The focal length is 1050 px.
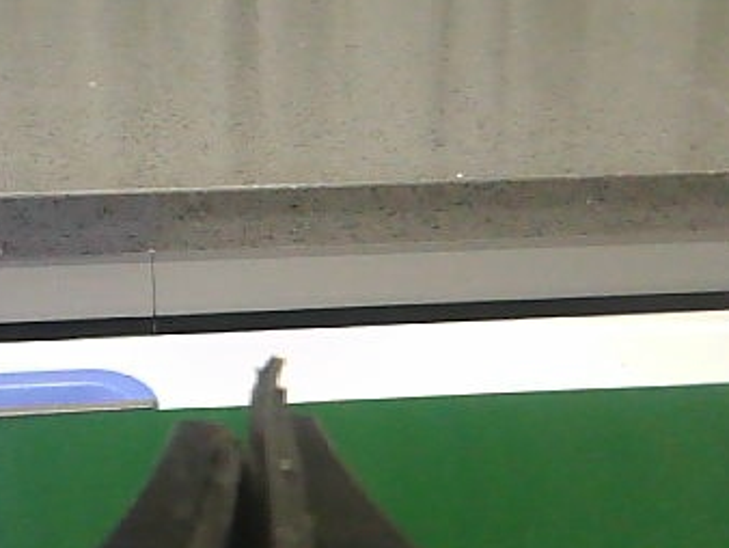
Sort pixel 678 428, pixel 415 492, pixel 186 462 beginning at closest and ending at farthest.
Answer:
pixel 186 462 < pixel 415 492 < pixel 678 428

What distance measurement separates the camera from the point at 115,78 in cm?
75.5

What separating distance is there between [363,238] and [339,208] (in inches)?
0.98

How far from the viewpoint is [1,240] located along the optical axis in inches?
22.56

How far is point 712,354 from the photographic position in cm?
62.6

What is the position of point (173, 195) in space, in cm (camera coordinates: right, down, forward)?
(-10.6, -4.4, 57.8)

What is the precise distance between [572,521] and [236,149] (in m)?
0.330

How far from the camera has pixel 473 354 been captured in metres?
0.617

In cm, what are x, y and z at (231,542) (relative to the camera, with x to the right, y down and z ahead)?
(-1.3, 2.6, 10.1)

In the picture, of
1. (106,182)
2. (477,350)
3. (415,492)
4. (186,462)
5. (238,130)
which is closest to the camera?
(186,462)

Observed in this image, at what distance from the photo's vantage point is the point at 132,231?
586 mm

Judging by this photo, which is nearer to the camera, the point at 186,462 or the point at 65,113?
the point at 186,462

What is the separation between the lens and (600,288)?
0.661 m

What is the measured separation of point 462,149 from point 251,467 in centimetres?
55.0

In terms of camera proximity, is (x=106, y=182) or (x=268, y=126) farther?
(x=268, y=126)

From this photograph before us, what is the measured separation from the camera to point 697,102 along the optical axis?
733mm

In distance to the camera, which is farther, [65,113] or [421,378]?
[65,113]

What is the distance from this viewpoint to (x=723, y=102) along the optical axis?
28.87 inches

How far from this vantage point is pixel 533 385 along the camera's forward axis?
59.3cm

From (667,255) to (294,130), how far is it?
23.8 cm

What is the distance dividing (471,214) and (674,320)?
14.3cm

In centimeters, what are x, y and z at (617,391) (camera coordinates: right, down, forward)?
(10.6, 4.9, 46.6)

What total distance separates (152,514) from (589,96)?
26.95 inches
